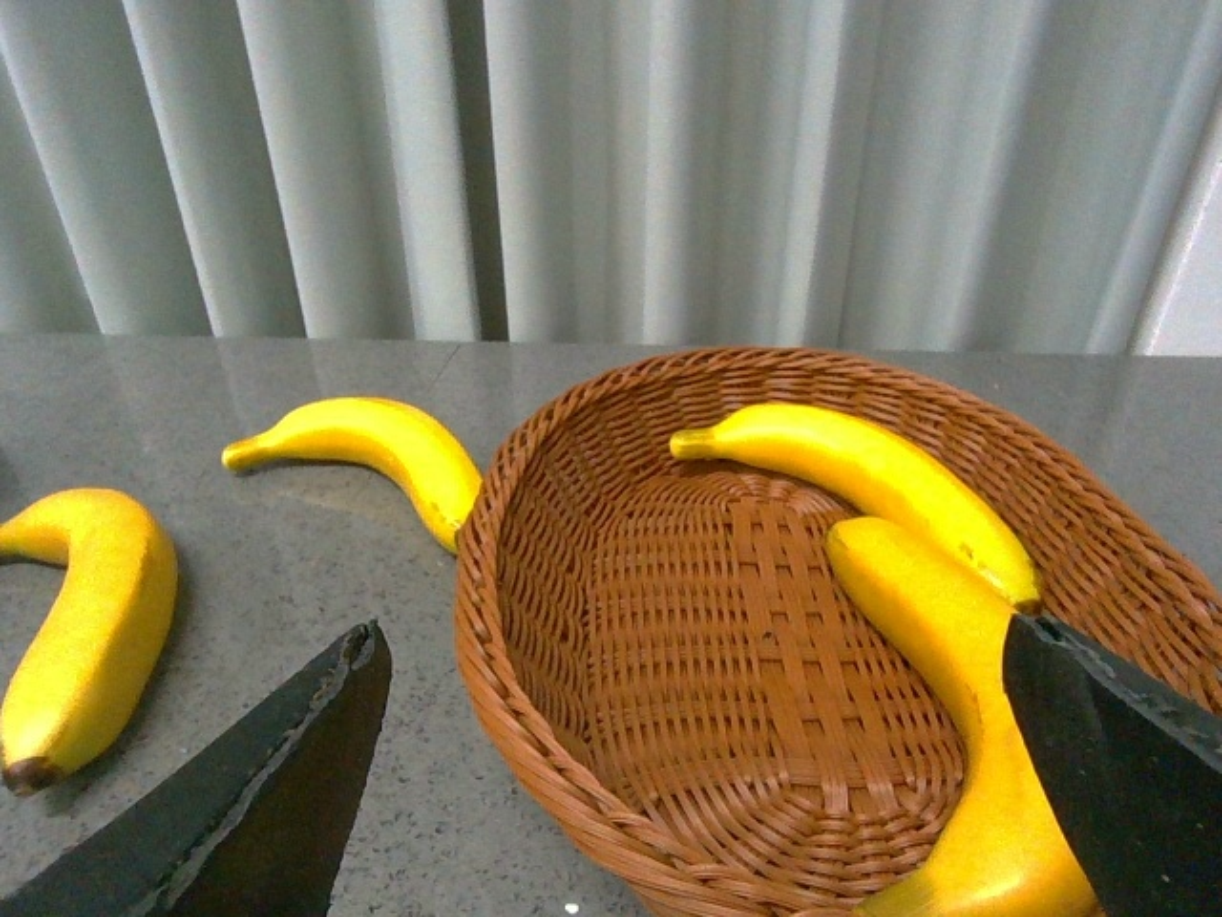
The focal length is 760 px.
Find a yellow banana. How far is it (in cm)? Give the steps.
Location: (833, 449)
Edge pixels: (725, 418), (1024, 549)
Size in pixels = √((1024 - 725)² + (549 - 418)²) = 326 px
Physical size ≈ 16.1 cm
Distance = focal length × physical size / size in pixels = 760 × 16.1 / 326 = 37.5 cm
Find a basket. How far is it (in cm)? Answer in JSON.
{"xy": [673, 669], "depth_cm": 29.6}
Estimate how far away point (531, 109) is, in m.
0.552
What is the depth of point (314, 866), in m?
0.085
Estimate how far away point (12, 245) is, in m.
0.642
